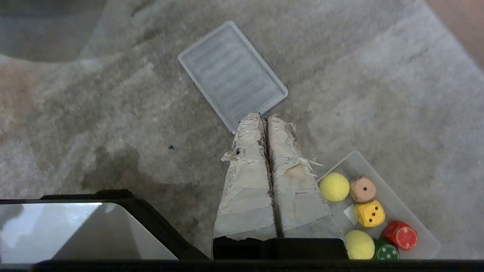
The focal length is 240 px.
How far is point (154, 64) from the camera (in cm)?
66.6
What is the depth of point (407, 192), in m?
0.575
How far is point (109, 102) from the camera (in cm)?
65.7
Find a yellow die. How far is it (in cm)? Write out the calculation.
Pixel: (368, 210)
Edges: (357, 217), (383, 211)
Size in pixels = sqrt((383 - 357)**2 + (217 - 211)**2) = 27 px
Real size ~ 5.6 cm
Depth = focal length * real size / size in pixels = 240 * 5.6 / 27 = 49.8 cm
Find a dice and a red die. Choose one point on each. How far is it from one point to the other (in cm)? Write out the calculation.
Dice: at (362, 187), depth ~ 53.5 cm
Red die: at (401, 234), depth ~ 51.5 cm
Difference in the image plane ~ 12.4 cm
Depth difference = 53.5 - 51.5 = 2.0 cm
Distance = sqrt(difference in the image plane**2 + depth difference**2) = sqrt(12.4**2 + 2.0**2) = 12.6 cm
